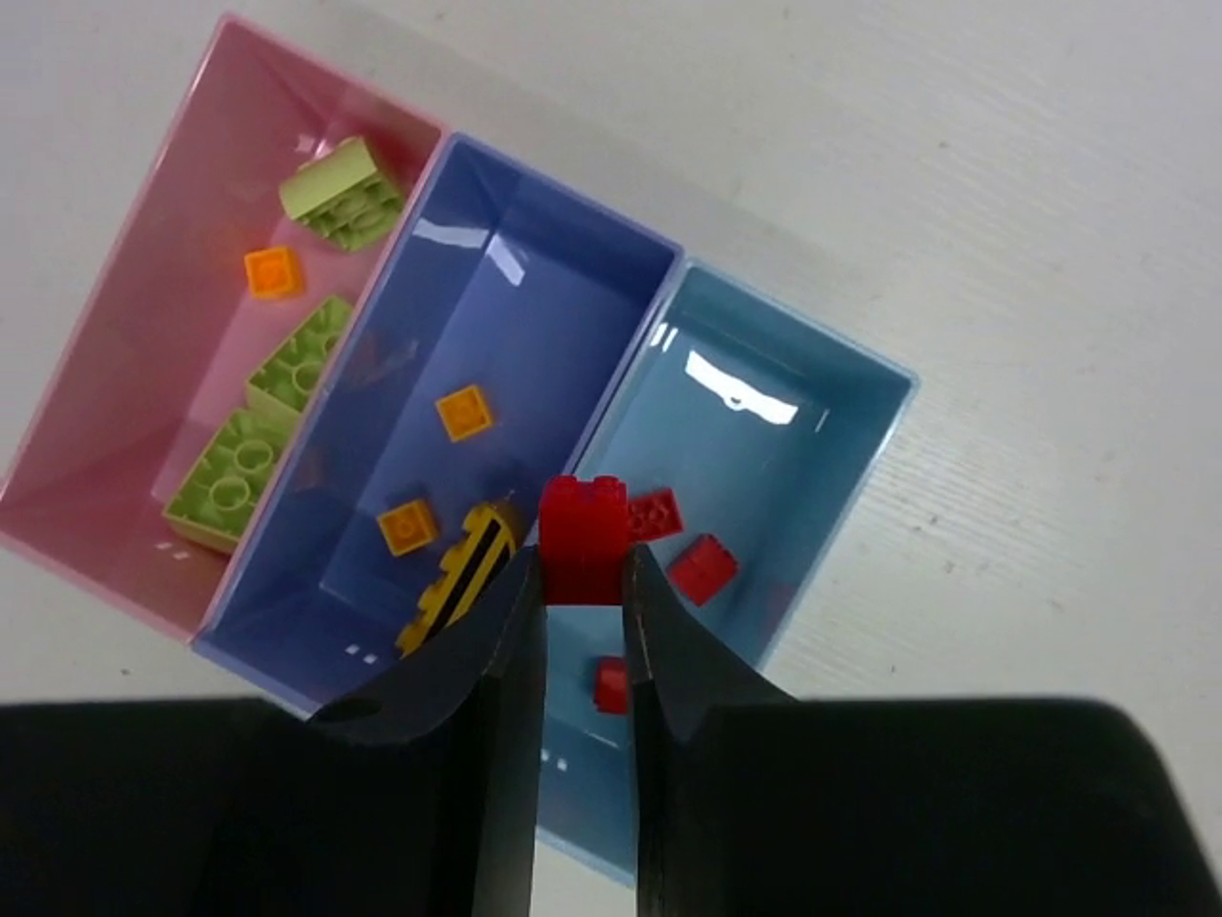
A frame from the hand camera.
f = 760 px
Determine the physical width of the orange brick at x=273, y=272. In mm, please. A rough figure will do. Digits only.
19
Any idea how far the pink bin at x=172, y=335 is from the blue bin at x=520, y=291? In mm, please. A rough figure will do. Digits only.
119
